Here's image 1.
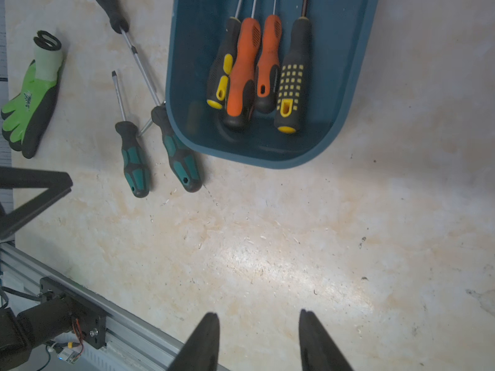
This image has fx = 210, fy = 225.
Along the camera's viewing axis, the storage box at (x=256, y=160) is 16.7 centimetres out.
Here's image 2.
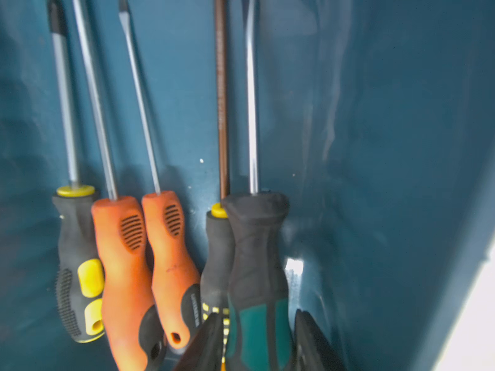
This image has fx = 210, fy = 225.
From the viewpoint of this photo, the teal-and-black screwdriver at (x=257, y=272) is 7.4 centimetres away.
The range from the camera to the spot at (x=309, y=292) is 11.4 centimetres.
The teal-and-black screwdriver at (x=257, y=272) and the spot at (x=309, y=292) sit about 5.8 centimetres from each other.
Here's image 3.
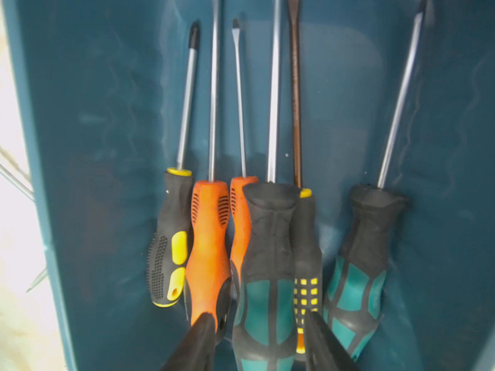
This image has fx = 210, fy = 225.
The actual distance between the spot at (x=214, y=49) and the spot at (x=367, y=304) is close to 14.7 centimetres.
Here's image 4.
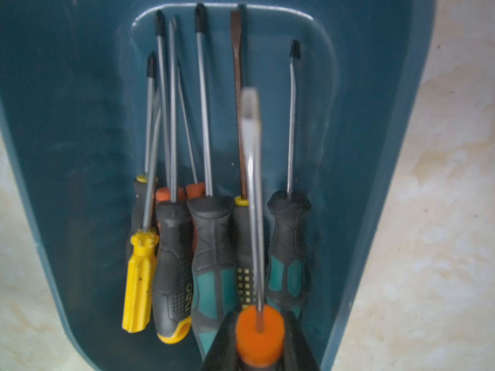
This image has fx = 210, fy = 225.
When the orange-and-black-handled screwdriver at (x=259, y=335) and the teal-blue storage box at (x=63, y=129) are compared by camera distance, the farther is the teal-blue storage box.
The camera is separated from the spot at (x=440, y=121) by 11.4 centimetres.
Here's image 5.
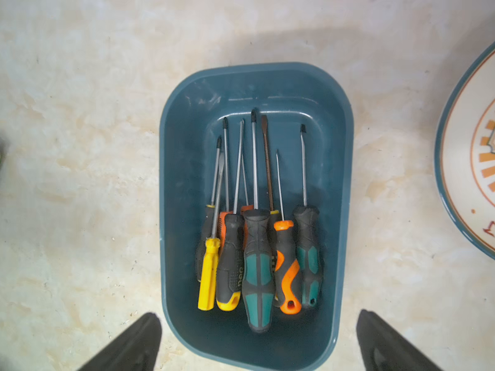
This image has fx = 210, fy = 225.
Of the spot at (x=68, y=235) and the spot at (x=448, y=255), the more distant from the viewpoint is the spot at (x=68, y=235).
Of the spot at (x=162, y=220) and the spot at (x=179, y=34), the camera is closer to the spot at (x=162, y=220).
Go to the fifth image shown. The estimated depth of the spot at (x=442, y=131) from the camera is 17.1 centimetres.
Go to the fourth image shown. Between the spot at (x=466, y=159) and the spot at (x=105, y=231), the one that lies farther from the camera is the spot at (x=105, y=231).
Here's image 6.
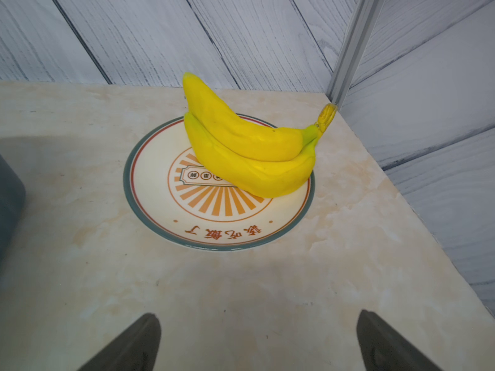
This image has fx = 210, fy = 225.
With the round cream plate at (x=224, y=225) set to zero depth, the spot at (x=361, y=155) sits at 11.1 centimetres.
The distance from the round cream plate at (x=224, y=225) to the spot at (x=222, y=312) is 6.8 centimetres.
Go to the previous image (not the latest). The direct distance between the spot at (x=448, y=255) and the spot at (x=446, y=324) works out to 6.7 centimetres.
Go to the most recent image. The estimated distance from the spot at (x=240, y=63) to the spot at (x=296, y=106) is 13.1 centimetres.
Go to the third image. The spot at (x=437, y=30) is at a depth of 9.0 centimetres.
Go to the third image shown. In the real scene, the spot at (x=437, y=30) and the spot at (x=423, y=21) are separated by 0.7 centimetres, point to point.
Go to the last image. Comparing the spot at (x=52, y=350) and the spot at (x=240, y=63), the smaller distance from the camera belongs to the spot at (x=52, y=350).
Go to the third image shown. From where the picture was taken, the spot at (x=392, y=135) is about 10.4 centimetres away.
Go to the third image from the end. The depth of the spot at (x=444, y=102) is 11.2 centimetres.
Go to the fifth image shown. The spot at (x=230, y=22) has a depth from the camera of 24.4 centimetres.
